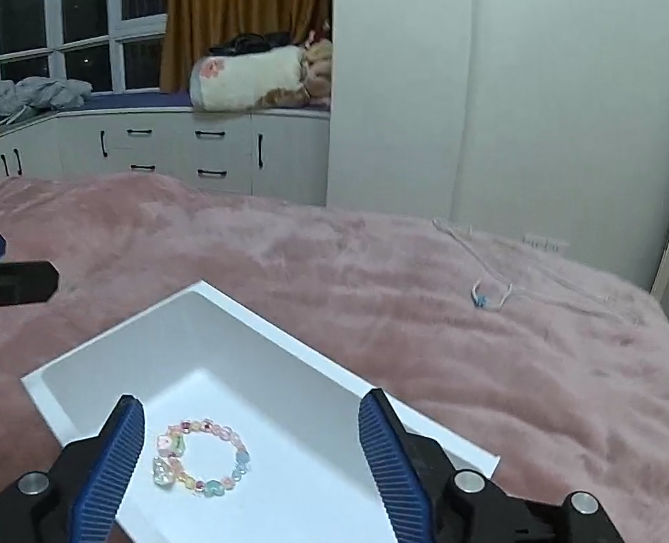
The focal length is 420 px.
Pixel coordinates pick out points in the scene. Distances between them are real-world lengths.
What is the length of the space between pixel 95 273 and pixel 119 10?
228.1 centimetres

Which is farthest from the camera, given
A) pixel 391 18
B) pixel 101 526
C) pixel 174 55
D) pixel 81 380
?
pixel 174 55

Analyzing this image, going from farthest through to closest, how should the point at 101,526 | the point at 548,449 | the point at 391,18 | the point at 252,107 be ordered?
the point at 252,107 → the point at 391,18 → the point at 548,449 → the point at 101,526

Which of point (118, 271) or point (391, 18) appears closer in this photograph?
point (118, 271)

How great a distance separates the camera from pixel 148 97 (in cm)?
187.1

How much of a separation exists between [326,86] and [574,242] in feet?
3.370

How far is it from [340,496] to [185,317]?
0.208 m

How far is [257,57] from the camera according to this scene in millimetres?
1423

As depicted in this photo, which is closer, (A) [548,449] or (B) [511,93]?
(A) [548,449]

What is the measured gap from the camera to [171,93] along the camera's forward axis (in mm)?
1959

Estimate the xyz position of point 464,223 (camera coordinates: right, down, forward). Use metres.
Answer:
(0.415, -0.150, 1.283)

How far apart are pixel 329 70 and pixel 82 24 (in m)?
1.939

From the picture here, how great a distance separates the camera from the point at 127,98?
6.266 feet

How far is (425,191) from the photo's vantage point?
123.0 centimetres

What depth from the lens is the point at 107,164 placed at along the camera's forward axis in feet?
5.682

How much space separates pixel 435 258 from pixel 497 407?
0.280 meters

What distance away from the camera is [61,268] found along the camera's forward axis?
1.580 ft

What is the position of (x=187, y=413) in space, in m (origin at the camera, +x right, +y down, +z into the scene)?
(-0.133, 0.132, 0.355)

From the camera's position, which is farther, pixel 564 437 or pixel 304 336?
pixel 304 336

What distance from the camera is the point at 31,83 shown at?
5.196 feet

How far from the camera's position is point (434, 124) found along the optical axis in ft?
3.689

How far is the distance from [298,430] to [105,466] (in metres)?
0.280

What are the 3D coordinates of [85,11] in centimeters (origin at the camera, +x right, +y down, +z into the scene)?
(-153.1, -176.9, 202.2)
